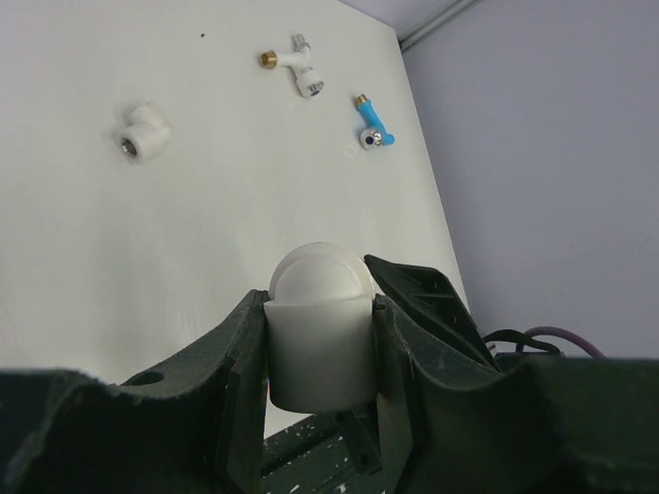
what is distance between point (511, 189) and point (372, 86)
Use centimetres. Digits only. 35.4
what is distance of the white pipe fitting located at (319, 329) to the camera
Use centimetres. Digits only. 12.3
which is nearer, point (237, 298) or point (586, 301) point (237, 298)
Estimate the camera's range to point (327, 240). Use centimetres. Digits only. 60.4
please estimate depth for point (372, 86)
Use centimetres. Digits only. 79.1
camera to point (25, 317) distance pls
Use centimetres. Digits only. 33.4
